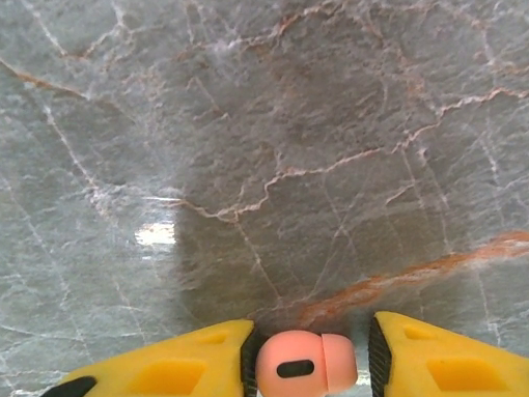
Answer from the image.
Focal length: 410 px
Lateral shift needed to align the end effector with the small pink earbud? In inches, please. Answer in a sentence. The sideways correction needed to align the end effector with the small pink earbud is 0.1 inches to the left.
